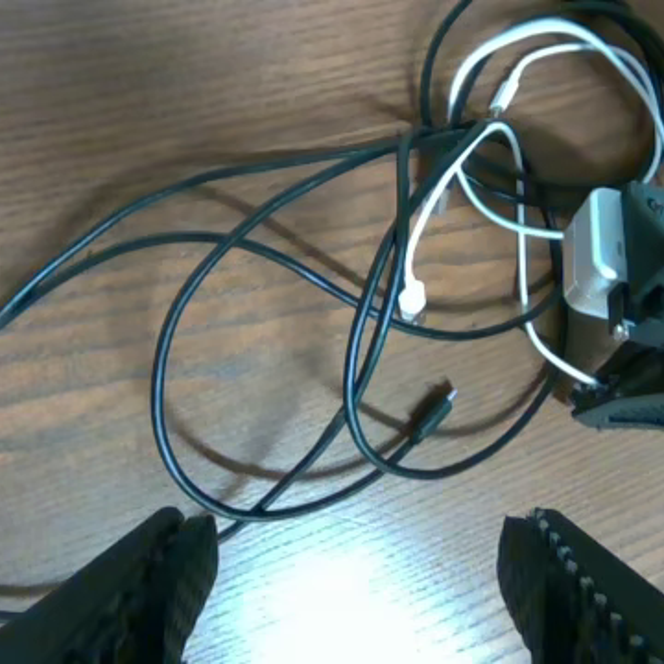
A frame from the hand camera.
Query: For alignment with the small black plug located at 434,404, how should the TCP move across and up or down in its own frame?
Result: 3.7 centimetres right, 8.9 centimetres down
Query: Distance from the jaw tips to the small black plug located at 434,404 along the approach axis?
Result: 17.8 centimetres
